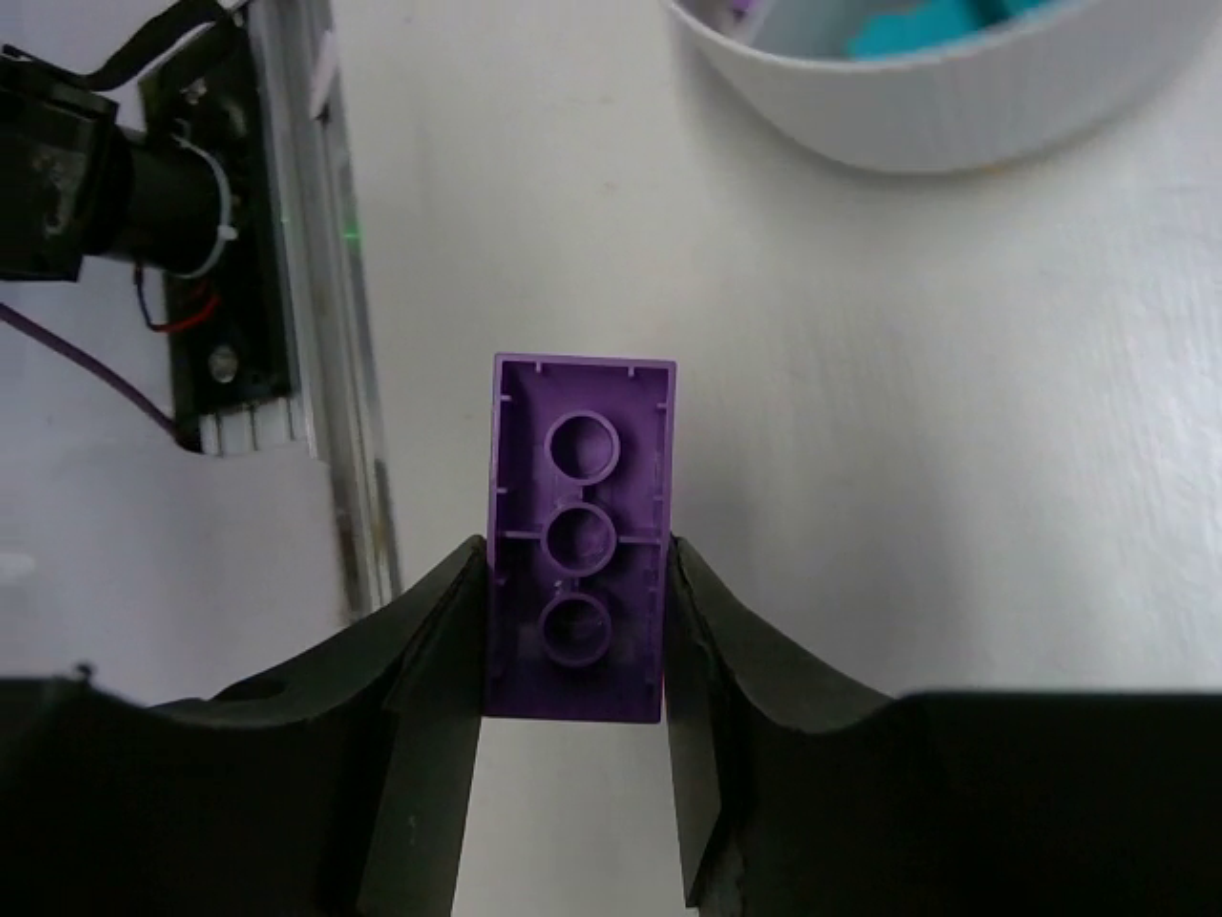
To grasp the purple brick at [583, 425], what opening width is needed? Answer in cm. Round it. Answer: 3 cm
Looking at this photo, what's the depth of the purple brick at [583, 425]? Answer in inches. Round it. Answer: 6 in
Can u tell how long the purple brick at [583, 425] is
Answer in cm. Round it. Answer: 7 cm
